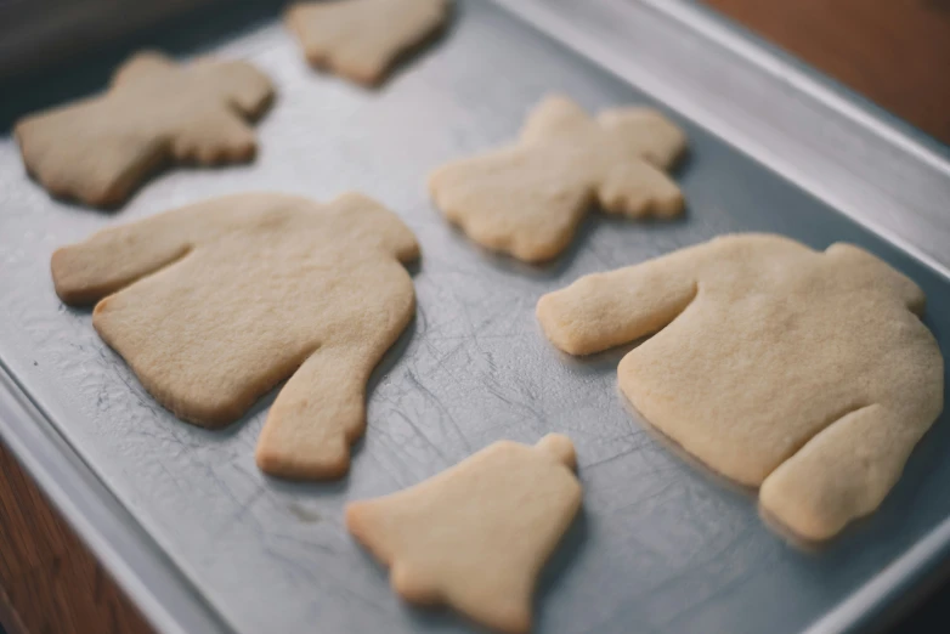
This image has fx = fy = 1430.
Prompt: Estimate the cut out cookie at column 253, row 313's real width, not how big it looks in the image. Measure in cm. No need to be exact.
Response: 9

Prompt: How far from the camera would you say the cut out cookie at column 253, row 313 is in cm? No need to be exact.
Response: 36

